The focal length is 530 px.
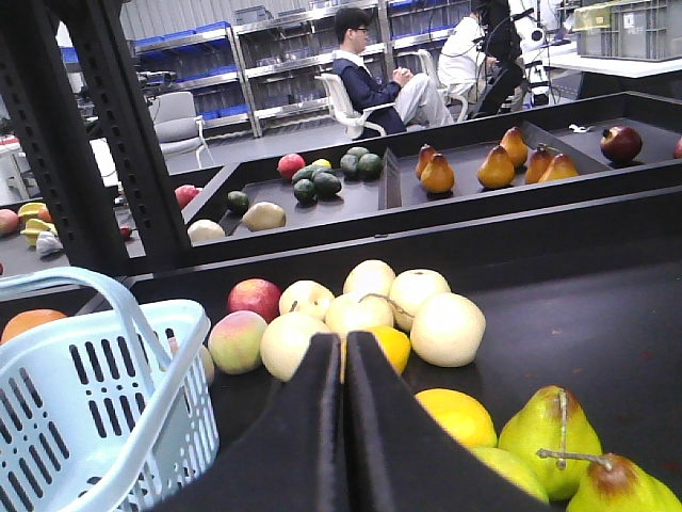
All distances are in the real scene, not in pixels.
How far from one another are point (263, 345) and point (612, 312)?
1.364 feet

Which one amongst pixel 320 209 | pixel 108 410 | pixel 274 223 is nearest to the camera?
pixel 108 410

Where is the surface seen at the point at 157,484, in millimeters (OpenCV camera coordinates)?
(-130, 174, 380)

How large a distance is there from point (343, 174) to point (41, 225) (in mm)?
817

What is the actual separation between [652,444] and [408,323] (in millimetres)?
270

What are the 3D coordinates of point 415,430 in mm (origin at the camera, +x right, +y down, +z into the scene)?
(11, 28, 78)

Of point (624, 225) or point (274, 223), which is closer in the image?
point (624, 225)

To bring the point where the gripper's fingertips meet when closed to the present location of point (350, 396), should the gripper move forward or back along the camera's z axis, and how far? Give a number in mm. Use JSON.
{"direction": "back", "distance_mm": 21}

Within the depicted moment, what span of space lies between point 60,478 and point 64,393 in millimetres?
81

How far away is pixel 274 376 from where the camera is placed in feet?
1.987

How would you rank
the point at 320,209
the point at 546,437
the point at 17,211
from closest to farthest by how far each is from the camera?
the point at 546,437, the point at 320,209, the point at 17,211

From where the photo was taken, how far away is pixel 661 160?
1.113m

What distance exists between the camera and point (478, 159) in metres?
1.390

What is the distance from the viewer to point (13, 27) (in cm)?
76.9

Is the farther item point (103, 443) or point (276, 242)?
point (276, 242)

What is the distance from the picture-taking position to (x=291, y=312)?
636 millimetres

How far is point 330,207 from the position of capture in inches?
48.82

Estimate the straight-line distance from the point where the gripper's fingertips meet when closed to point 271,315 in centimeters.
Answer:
62.4

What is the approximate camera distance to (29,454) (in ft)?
1.606

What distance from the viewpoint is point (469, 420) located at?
435 millimetres

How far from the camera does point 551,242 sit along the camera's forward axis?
31.40 inches

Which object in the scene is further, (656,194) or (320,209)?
(320,209)

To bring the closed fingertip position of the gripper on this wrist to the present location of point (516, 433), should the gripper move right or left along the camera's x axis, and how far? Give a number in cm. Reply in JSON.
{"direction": "right", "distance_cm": 13.6}

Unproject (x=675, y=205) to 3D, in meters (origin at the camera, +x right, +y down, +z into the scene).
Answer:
(0.484, -0.051, 0.766)

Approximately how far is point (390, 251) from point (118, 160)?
43.8cm

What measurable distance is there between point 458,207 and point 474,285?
0.594 ft

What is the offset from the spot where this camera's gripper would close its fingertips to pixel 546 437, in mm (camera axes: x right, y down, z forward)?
(151, 115, 270)
